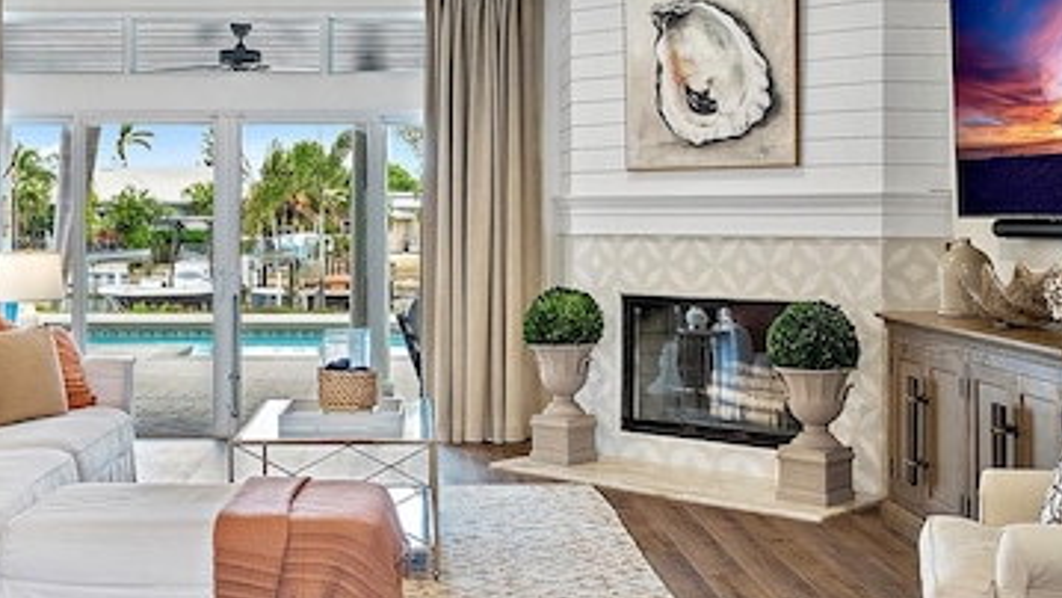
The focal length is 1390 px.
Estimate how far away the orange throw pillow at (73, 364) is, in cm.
596.1
